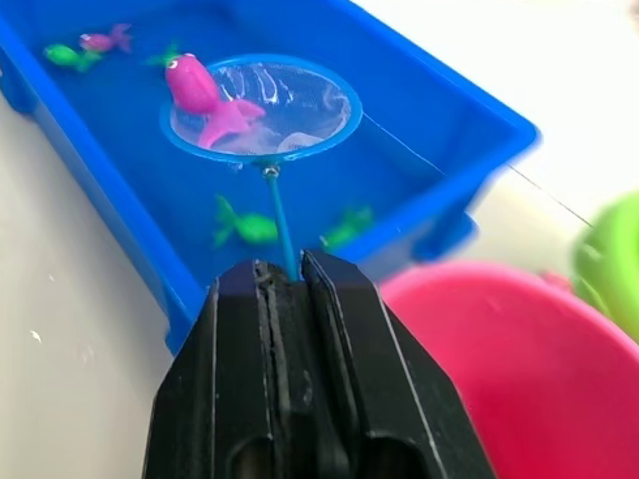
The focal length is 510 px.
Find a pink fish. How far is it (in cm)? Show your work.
Location: (99, 43)
Edges: (80, 38), (131, 38)
Span in pixels = 131 - 80 = 51 px
Physical span ≈ 3.6 cm
Depth = focal length × physical span / span in pixels = 510 × 3.6 / 51 = 36.0 cm
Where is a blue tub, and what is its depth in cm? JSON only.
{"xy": [446, 159], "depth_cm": 29.3}
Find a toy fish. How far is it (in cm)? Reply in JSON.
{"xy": [256, 229], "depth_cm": 26.8}
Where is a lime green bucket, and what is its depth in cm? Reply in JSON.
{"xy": [624, 255], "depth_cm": 18.8}
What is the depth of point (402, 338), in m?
0.066
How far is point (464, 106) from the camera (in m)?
0.267
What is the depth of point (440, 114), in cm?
28.3
